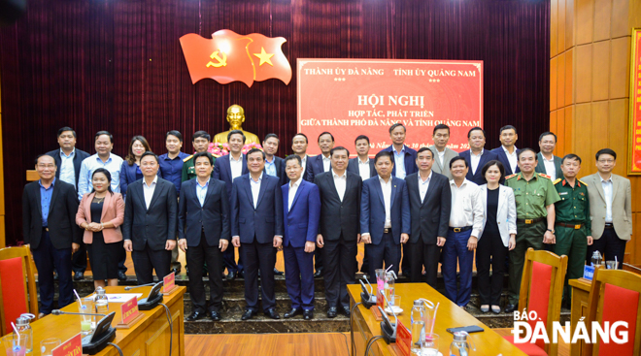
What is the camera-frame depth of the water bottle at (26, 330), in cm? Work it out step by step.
Edge pixels: (27, 313), (26, 355)
Actual span across the line of sight ≈ 14.6 cm
Span in the image = √((27 − 26)² + (355 − 313)²) = 42 px
Focal length ≈ 380 px
Depth = focal length × actual span ÷ span in the image = 380 × 14.6 ÷ 42 = 132.1 cm
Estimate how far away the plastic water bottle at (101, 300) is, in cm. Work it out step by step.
Edge pixels: (100, 286), (102, 313)
Actual span across the line of sight ≈ 12.5 cm
Span in the image = √((102 − 100)² + (313 − 286)²) = 27 px
Depth = focal length × actual span ÷ span in the image = 380 × 12.5 ÷ 27 = 175.9 cm
